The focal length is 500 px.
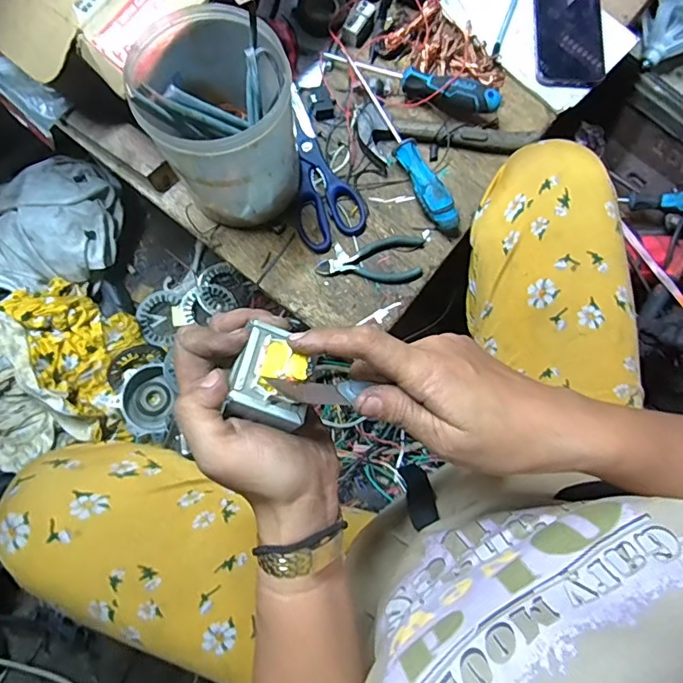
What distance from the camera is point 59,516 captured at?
1.427 ft

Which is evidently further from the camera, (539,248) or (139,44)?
(539,248)

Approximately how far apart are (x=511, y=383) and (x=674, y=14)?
0.758 m

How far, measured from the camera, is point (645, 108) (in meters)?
0.754

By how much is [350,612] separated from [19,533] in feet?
0.969

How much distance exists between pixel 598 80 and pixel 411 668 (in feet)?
2.006

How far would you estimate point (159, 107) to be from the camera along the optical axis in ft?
1.320

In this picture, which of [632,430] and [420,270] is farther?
[420,270]

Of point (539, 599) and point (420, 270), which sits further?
point (420, 270)

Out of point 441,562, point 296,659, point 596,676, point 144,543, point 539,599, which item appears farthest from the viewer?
point 144,543

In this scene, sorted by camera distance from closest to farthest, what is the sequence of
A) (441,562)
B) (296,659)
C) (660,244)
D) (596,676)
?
(596,676)
(296,659)
(441,562)
(660,244)

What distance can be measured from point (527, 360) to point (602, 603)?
30.3cm

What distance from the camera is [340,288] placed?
542mm

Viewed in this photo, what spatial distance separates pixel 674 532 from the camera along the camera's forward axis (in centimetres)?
25.4

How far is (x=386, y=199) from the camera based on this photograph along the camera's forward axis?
0.556m

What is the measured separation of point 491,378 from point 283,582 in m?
0.155

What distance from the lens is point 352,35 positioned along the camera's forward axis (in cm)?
56.7

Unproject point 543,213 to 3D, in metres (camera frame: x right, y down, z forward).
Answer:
(0.198, -0.129, 0.480)

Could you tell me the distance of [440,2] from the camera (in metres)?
0.579

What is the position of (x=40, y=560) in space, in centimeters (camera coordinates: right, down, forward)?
(-24.6, 17.3, 43.3)

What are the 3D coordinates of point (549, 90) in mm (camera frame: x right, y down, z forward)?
(254, -311, 580)

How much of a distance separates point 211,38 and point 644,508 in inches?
18.87

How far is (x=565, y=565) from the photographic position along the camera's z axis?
0.262m
